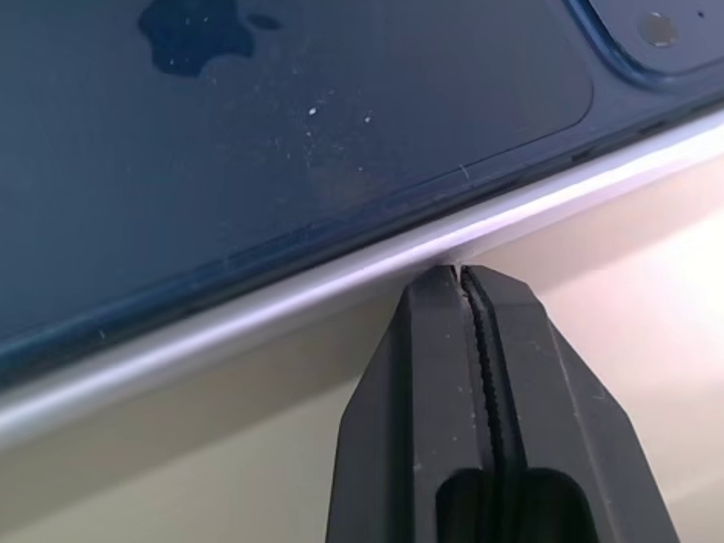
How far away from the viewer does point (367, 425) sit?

2.6 inches

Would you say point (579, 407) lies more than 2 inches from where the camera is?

Yes

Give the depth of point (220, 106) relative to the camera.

3.3 inches

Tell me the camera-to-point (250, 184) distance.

3.2 inches

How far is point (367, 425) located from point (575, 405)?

0.9 inches

